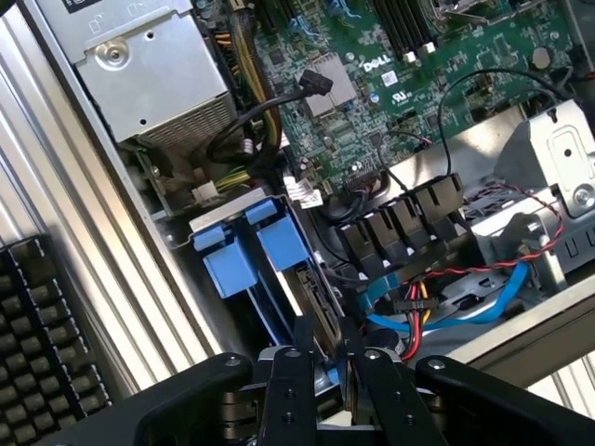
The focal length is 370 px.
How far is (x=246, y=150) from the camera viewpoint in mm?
336

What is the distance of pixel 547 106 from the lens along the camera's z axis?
0.370 metres

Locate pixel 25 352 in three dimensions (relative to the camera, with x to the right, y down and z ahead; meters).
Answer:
(-0.237, 0.110, 0.315)

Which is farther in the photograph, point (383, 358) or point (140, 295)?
point (140, 295)

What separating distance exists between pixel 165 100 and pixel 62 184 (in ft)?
0.729

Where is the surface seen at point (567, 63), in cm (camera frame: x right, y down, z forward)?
(26.9, -16.3, 36.0)

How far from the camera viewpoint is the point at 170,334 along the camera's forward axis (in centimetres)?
36.7

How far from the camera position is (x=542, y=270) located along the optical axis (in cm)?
23.1

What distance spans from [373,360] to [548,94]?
0.382 meters

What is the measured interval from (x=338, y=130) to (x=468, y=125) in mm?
129

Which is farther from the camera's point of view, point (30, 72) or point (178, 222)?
point (30, 72)

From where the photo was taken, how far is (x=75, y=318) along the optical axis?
33.5cm

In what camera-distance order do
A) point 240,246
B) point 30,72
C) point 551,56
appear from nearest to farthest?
point 240,246 → point 30,72 → point 551,56

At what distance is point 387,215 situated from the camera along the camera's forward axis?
277 mm

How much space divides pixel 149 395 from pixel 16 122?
36.1cm

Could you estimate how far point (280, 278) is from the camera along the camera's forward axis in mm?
217

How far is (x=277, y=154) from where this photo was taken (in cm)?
28.6

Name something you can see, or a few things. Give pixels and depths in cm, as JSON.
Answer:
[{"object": "disk", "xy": [314, 295], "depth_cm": 21.5}]
